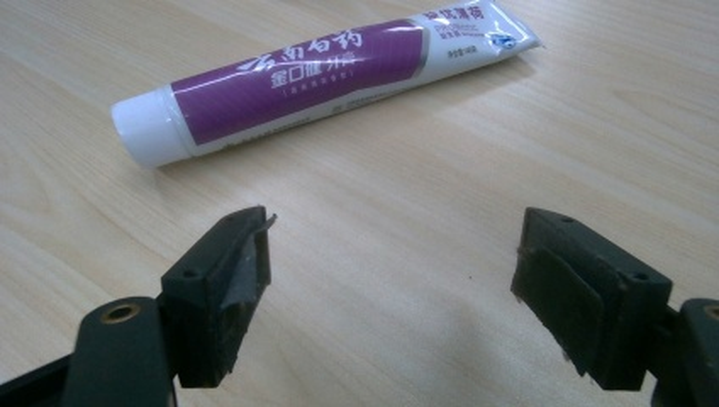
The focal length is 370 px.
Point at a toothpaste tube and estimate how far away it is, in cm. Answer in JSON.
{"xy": [324, 72], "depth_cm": 15.1}
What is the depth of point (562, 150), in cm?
16.5
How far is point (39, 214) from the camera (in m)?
0.151
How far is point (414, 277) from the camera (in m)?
0.137
